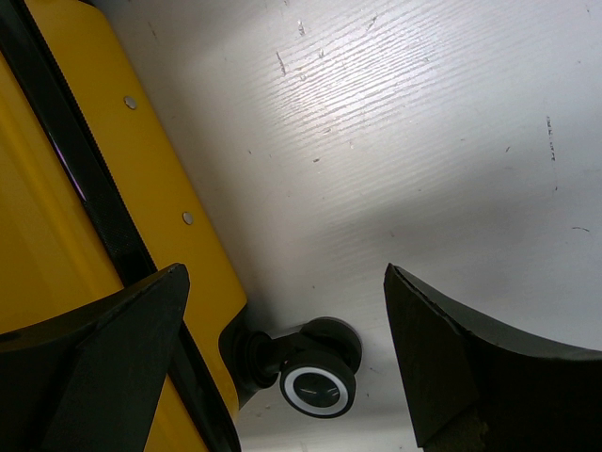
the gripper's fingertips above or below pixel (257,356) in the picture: above
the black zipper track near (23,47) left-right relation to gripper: left
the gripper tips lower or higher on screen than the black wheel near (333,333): higher
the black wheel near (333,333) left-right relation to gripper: right
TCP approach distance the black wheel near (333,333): 3.5 centimeters
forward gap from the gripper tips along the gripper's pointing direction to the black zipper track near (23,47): 9.2 centimeters
